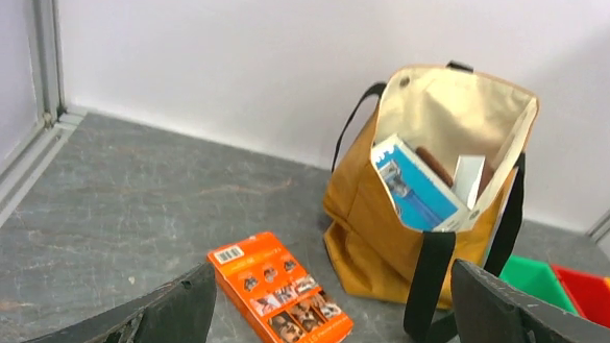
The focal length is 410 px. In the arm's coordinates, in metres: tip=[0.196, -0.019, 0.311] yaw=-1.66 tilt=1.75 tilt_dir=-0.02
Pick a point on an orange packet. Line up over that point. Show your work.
Orange packet: at (300, 323)
Going straight down, the gripper lands: below the image
Offset right in the image ≈ 0.058 m
Offset up in the image ≈ 0.192 m
Image right, in the arm's axes = (cos(yaw), sin(yaw)) = (cos(-1.66), sin(-1.66)) = (-0.089, -0.996)
Image up, in the arm's axes = (-sin(yaw), cos(yaw)) = (0.996, -0.089)
Move = offset right · image right + offset up · image up = 0.058 · (-0.089, -0.996) + 0.192 · (0.996, -0.089) = (0.186, -0.075) m
Target = tip + move = (0.196, -0.019) + (0.186, -0.075) = (0.382, -0.094) m
Length of the move = √(0.186² + (-0.075)²) = 0.201 m
Lined up before the move (within 0.02 m)? 0.201 ≥ 0.02, so no
